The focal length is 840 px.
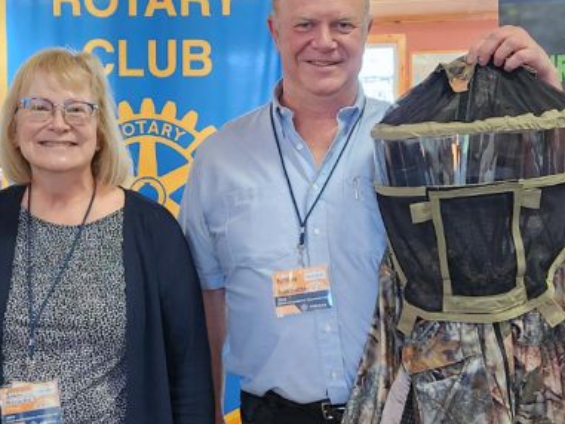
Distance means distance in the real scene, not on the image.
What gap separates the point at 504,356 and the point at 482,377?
0.06 meters

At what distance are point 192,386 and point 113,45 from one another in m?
1.72

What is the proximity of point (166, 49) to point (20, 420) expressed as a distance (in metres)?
1.83

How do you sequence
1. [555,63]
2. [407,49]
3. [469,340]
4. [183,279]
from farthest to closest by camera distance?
[407,49] → [555,63] → [183,279] → [469,340]

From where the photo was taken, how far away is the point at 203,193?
2.00m

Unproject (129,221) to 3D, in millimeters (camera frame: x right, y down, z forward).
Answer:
(-343, 21, 1874)

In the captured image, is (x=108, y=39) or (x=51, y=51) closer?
(x=51, y=51)

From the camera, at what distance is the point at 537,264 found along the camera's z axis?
1.59 m

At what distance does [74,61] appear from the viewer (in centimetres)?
187

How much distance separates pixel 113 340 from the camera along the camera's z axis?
1.79 metres

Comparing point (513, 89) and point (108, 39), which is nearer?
point (513, 89)

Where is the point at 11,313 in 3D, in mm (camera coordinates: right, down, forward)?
(-577, 216, 1773)

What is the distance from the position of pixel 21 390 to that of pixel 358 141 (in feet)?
2.95

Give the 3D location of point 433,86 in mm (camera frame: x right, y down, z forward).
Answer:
(300, -249, 1670)

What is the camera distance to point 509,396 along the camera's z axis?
5.16 ft

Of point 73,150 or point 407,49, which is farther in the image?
point 407,49

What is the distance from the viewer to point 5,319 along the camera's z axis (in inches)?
69.6

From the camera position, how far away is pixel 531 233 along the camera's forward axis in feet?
5.20

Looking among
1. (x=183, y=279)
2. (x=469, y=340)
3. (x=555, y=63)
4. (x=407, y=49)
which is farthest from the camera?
(x=407, y=49)

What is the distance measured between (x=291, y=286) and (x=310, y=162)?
29 cm

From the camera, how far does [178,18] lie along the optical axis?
3.22 meters

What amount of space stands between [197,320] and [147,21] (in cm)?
166

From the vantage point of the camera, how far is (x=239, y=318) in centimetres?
194
